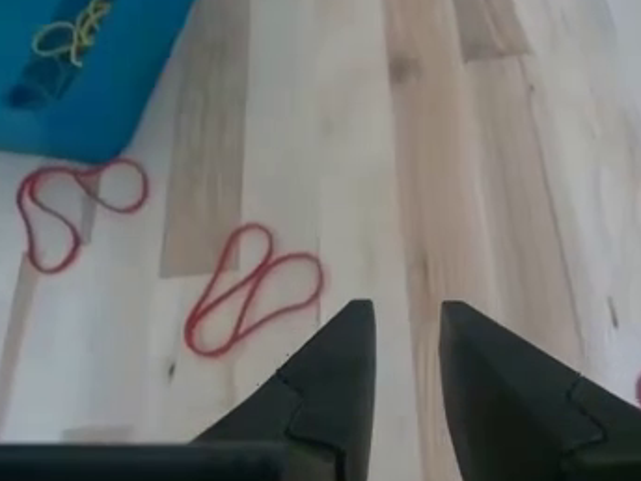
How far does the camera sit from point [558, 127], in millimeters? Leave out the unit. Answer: 315
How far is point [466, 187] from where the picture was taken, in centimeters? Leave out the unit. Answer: 31.4
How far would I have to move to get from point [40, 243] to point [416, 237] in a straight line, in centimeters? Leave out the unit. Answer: 22.0
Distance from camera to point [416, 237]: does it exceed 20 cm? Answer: yes
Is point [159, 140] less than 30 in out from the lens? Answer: yes
